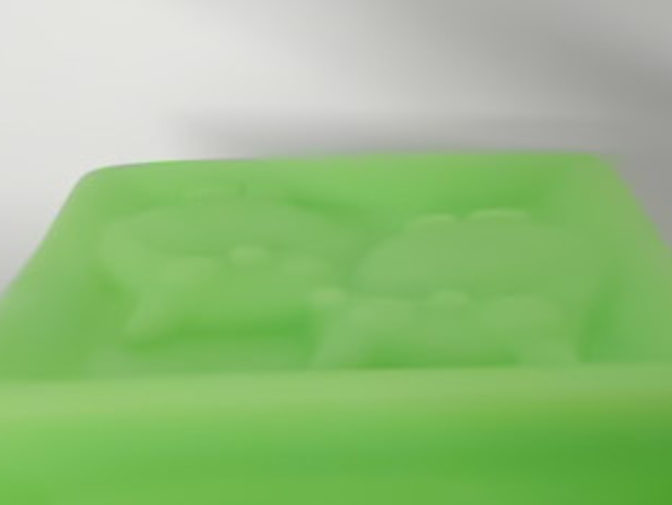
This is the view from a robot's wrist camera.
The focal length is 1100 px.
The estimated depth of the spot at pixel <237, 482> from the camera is 75 mm.
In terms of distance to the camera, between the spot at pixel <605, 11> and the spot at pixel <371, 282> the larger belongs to the spot at pixel <605, 11>.
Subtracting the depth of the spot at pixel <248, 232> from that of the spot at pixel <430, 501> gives -21 mm.
